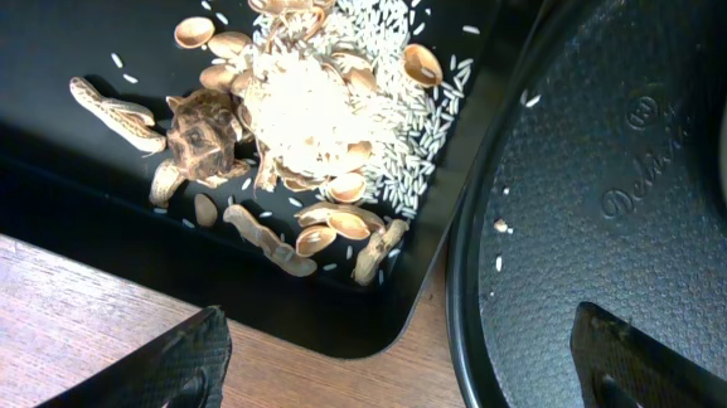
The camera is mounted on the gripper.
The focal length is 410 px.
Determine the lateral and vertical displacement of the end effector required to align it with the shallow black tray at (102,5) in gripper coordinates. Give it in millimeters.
It's 134 mm left and 64 mm up.
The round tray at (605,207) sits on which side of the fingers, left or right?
That's right.
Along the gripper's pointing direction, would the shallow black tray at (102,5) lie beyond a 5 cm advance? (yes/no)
Yes.
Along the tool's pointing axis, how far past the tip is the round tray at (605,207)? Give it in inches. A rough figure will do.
About 4 in along the axis.
